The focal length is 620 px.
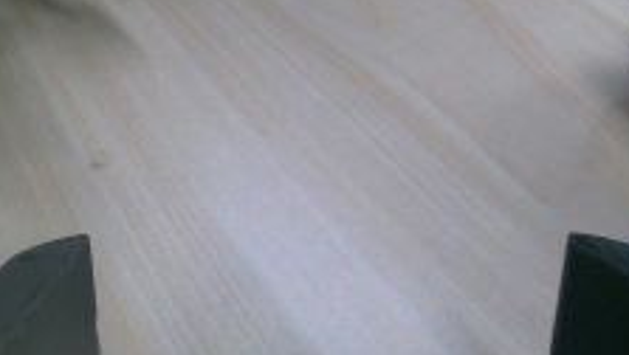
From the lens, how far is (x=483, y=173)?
0.152m

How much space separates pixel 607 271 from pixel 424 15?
0.119m

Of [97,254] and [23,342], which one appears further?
[97,254]

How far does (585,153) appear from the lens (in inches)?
6.05

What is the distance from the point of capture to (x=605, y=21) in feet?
0.593

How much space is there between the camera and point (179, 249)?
0.143m

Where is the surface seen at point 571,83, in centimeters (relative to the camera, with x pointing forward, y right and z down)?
(16.7, 6.7, -2.4)

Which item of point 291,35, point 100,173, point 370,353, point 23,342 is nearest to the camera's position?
point 23,342

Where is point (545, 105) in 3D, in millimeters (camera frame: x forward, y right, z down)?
(163, 59, -18)

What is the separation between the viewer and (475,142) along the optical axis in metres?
0.157

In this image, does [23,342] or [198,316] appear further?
[198,316]

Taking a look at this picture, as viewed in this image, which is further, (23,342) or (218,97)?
(218,97)

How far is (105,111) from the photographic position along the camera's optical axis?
171 millimetres

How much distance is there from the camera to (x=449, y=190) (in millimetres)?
149

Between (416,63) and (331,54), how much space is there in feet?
0.078

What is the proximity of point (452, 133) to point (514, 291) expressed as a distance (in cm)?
4.5

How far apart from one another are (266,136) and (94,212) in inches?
1.89

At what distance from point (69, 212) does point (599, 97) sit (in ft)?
0.454

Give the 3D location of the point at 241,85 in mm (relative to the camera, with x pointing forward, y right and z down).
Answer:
(173, -21, -25)

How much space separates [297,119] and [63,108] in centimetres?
6.7

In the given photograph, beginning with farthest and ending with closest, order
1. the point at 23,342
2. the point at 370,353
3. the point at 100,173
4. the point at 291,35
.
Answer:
the point at 291,35
the point at 100,173
the point at 370,353
the point at 23,342

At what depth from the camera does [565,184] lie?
0.149 meters

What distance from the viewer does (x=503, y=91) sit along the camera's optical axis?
0.167 m
